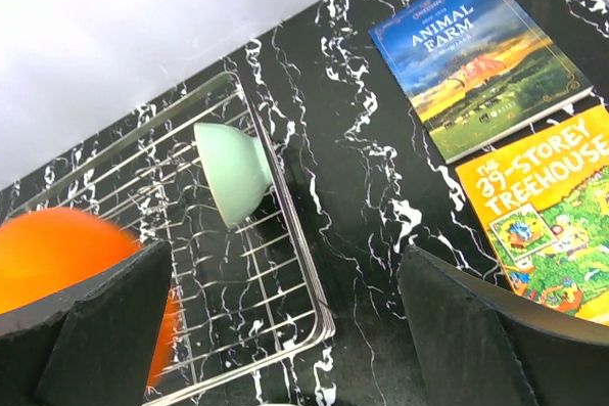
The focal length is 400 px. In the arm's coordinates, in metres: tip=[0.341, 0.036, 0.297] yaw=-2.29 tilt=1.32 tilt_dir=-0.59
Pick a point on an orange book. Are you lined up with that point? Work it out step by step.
Orange book: at (548, 229)
Going straight down, the gripper lands at: (420, 330)
Error right in the picture ≈ 0.120 m
Error up in the picture ≈ 0.073 m
Picture right, in the arm's axes = (cos(yaw), sin(yaw)) = (cos(-2.29), sin(-2.29)) = (-0.659, -0.752)
Picture up, in the arm's axes = (-sin(yaw), cos(yaw)) = (0.752, -0.659)
Move = error right · picture right + error up · picture up = 0.120 · (-0.659, -0.752) + 0.073 · (0.752, -0.659) = (-0.024, -0.138) m
New position = tip + move = (0.341, 0.036) + (-0.024, -0.138) = (0.317, -0.102) m
Length of the move = √((-0.024)² + (-0.138)²) = 0.140 m
Lined up (within 0.02 m)? 0.140 ≥ 0.02, so no
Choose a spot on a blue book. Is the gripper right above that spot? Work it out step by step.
Blue book: at (477, 55)
Going straight down, the gripper lands at: (420, 330)
Error right in the picture ≈ 0.103 m
Error up in the picture ≈ 0.277 m
Picture right, in the arm's axes = (cos(yaw), sin(yaw)) = (cos(-2.29), sin(-2.29)) = (-0.659, -0.752)
Picture up, in the arm's axes = (-sin(yaw), cos(yaw)) = (0.752, -0.659)
Move = error right · picture right + error up · picture up = 0.103 · (-0.659, -0.752) + 0.277 · (0.752, -0.659) = (0.140, -0.260) m
New position = tip + move = (0.341, 0.036) + (0.140, -0.260) = (0.481, -0.224) m
Length of the move = √(0.140² + (-0.260)²) = 0.295 m
Lined up (within 0.02 m)? 0.295 ≥ 0.02, so no
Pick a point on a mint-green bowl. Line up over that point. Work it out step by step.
Mint-green bowl: at (233, 169)
Going straight down, the gripper lands at: (420, 330)
Error right in the picture ≈ -0.138 m
Error up in the picture ≈ 0.148 m
Picture right, in the arm's axes = (cos(yaw), sin(yaw)) = (cos(-2.29), sin(-2.29)) = (-0.659, -0.752)
Picture up, in the arm's axes = (-sin(yaw), cos(yaw)) = (0.752, -0.659)
Move = error right · picture right + error up · picture up = -0.138 · (-0.659, -0.752) + 0.148 · (0.752, -0.659) = (0.202, 0.006) m
New position = tip + move = (0.341, 0.036) + (0.202, 0.006) = (0.543, 0.042) m
Length of the move = √(0.202² + 0.006²) = 0.202 m
Lined up to begin with (within 0.02 m)? 0.202 ≥ 0.02, so no
